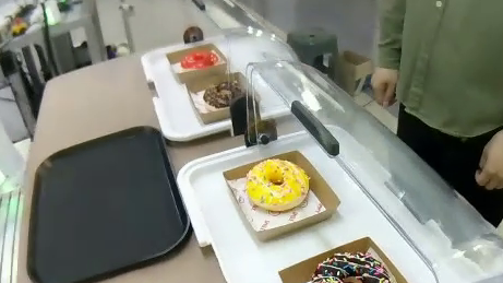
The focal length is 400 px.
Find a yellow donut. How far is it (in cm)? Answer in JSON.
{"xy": [277, 184], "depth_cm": 59.5}
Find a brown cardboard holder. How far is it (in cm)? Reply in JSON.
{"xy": [321, 189], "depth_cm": 58.6}
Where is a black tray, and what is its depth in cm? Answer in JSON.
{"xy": [108, 214], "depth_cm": 57.4}
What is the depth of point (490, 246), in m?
0.327
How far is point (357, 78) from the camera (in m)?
2.472
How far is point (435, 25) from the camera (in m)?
0.646
